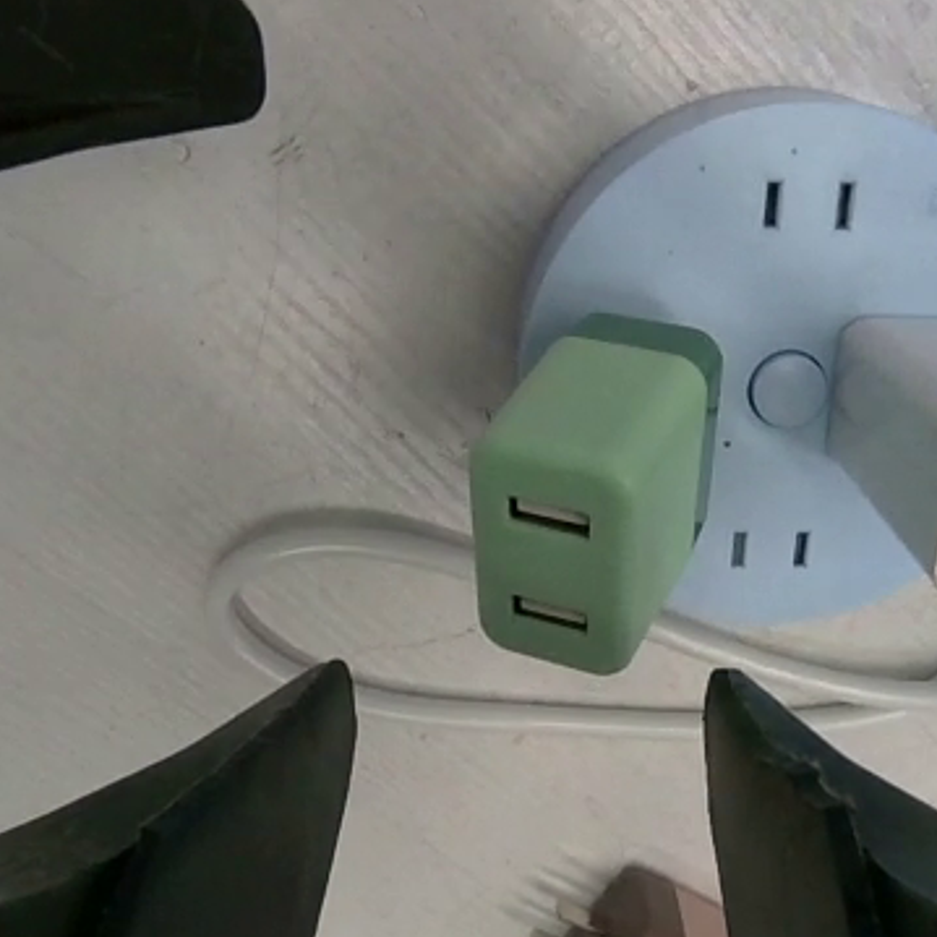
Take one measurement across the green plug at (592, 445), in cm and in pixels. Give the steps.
Real size ≈ 5.8 cm
Endpoints: (568, 667), (607, 316)
Size in pixels = sqrt((607 - 568)^2 + (667 - 316)^2) = 353 px
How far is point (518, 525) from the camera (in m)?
0.146
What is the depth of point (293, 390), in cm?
21.7
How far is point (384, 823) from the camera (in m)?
0.270
